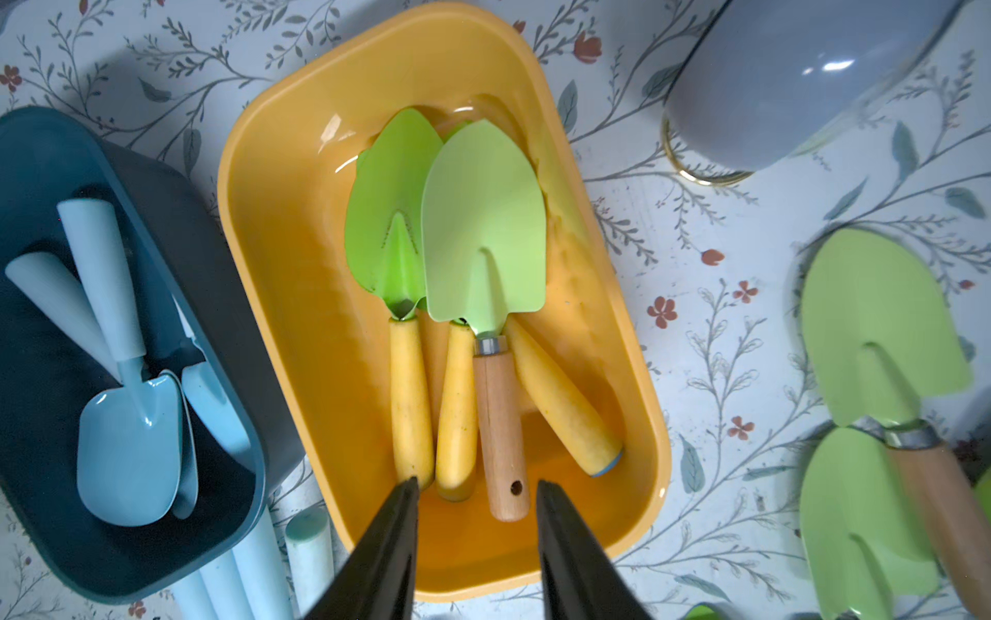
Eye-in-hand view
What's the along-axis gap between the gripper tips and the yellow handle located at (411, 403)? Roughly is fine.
about 9 cm

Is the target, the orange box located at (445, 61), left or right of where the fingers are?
left

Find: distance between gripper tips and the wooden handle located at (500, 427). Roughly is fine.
about 8 cm

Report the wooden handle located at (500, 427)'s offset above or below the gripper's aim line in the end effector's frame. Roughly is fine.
4 cm down

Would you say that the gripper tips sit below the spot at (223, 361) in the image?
yes

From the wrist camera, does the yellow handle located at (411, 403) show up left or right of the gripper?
left

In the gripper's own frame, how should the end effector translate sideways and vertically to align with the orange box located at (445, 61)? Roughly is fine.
2 cm left / 11 cm up

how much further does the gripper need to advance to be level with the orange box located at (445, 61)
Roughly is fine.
about 14 cm

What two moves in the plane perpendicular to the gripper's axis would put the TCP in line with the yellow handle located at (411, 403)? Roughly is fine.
4 cm left / 5 cm down

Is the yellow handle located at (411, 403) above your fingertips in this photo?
yes

